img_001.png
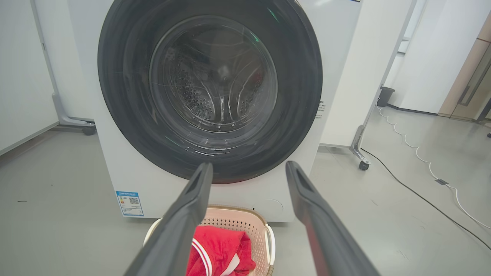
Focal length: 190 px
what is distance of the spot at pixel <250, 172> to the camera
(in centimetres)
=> Approx. 48.2 centimeters.
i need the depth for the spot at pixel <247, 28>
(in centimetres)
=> Approx. 36.3 centimeters.
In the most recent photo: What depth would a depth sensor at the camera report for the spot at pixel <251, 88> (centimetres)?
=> Approx. 44.9 centimeters.
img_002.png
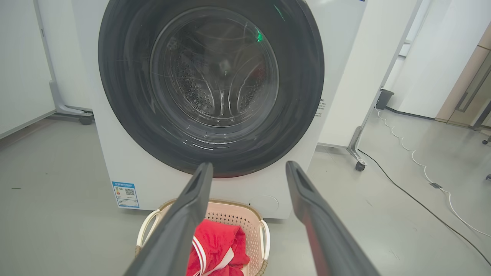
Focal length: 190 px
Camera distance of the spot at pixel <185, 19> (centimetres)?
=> Approx. 36.7 centimeters.
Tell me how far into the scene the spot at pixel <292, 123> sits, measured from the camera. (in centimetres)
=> Approx. 42.8 centimeters.
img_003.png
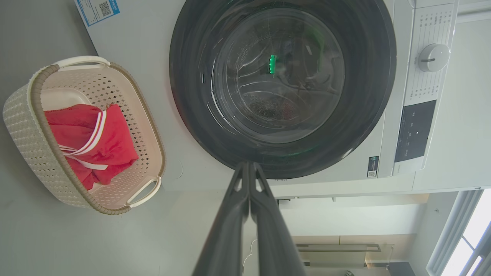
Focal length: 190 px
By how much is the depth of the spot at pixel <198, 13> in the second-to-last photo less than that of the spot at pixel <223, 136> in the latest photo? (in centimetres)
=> 11.7 centimeters.
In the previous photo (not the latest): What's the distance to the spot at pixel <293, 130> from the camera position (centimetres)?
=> Approx. 42.9 centimeters.
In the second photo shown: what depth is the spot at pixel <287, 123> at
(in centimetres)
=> Approx. 43.1 centimeters.
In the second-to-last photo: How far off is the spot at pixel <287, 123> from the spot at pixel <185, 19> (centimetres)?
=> Approx. 30.3 centimeters.
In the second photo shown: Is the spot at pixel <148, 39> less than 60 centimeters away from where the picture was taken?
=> Yes.
